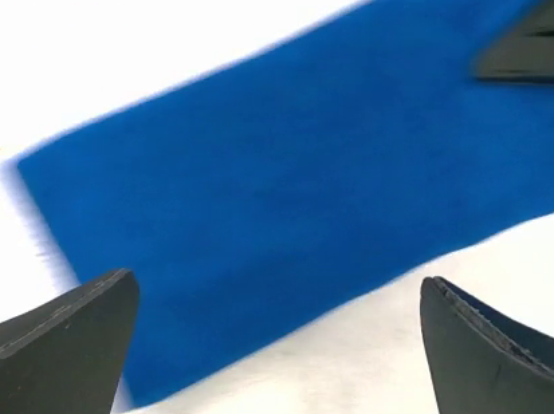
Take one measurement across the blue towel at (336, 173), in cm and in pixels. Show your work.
Physical size ≈ 14.9 cm
Edges: (277, 47), (387, 280)
Size in pixels = sqrt((387 - 277)^2 + (280 - 47)^2) = 258 px
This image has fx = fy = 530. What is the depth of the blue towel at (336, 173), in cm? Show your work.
Depth = focal length * physical size / size in pixels = 530 * 14.9 / 258 = 30.6 cm
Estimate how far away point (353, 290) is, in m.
0.307
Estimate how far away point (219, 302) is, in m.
0.290
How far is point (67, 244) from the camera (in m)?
0.280
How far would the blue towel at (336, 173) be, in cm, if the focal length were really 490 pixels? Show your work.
Depth = focal length * physical size / size in pixels = 490 * 14.9 / 258 = 28.3 cm
